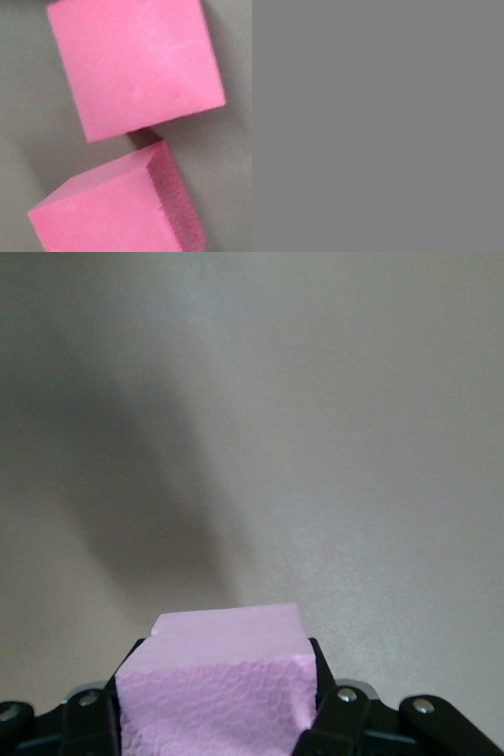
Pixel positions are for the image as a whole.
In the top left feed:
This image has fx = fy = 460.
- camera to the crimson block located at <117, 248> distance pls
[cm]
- 20.1 cm
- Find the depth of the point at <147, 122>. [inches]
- 7.5 in
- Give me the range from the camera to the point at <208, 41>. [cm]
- 17.9 cm
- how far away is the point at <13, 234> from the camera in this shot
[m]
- 0.277 m
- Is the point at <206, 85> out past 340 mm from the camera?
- No
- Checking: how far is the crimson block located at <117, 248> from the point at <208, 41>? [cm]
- 9.7 cm
